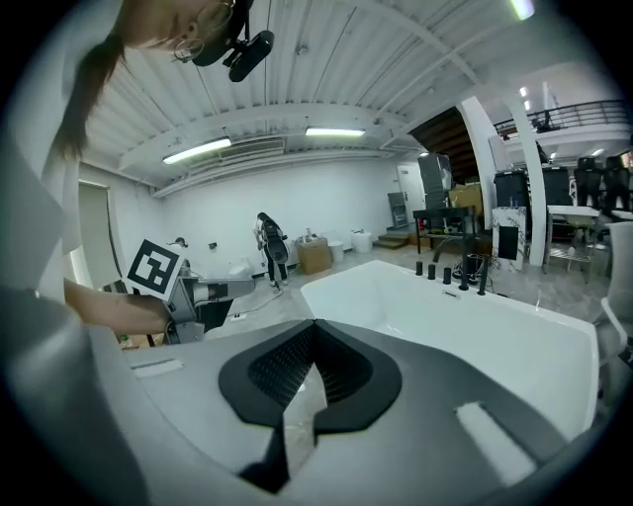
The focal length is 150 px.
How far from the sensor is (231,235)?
3172 millimetres

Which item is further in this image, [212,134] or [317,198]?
[317,198]

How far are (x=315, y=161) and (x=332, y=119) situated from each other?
1.252 meters

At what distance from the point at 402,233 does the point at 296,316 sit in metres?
3.442

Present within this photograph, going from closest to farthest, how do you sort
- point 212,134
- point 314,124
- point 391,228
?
1. point 212,134
2. point 314,124
3. point 391,228

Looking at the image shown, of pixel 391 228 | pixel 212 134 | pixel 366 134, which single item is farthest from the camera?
pixel 391 228

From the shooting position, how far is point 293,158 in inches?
116.68

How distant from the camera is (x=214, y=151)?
2330 mm

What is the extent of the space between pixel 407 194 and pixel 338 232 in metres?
2.868

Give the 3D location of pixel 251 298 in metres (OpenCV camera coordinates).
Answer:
(-1.096, 0.867, 2.345)

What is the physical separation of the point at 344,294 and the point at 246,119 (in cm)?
253.2

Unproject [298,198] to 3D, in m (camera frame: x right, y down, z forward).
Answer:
(-0.438, -1.204, 3.485)

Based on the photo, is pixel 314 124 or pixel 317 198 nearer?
pixel 314 124

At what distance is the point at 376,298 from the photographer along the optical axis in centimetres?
116.5

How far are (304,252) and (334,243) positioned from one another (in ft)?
2.674

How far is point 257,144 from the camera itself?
2.393 m

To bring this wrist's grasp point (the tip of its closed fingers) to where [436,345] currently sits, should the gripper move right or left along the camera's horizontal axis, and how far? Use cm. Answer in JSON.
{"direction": "right", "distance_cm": 72.7}

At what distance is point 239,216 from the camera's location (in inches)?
125.26

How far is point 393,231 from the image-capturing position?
408.8 centimetres

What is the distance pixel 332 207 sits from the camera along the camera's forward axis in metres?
3.732

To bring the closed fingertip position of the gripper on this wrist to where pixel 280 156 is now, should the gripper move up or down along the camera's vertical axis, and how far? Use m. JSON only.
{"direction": "up", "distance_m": 2.005}

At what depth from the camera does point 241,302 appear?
2.246 m

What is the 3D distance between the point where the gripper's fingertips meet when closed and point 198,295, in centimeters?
16.0

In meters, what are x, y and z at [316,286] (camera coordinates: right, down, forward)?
(-0.003, 0.292, 1.119)

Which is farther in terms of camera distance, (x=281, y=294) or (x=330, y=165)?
(x=330, y=165)

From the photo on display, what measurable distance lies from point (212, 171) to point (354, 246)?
372.7cm

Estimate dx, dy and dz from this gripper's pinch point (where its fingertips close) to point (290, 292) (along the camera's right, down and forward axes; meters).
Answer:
(-0.421, 0.672, 2.268)
